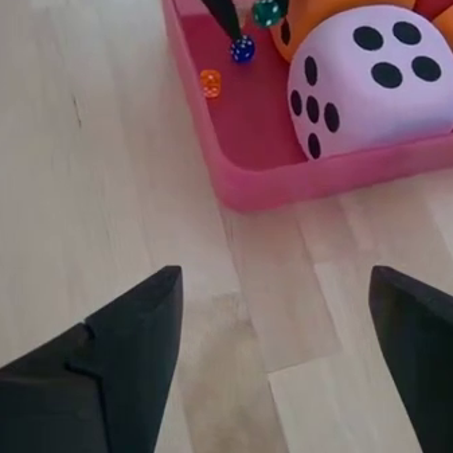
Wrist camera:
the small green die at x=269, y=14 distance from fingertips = 22.2 cm
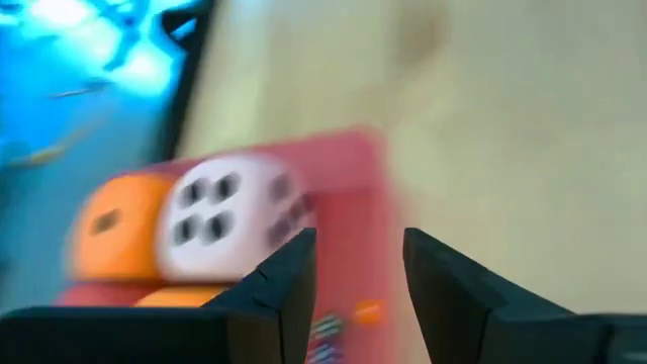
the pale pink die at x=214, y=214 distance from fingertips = 11.7 cm
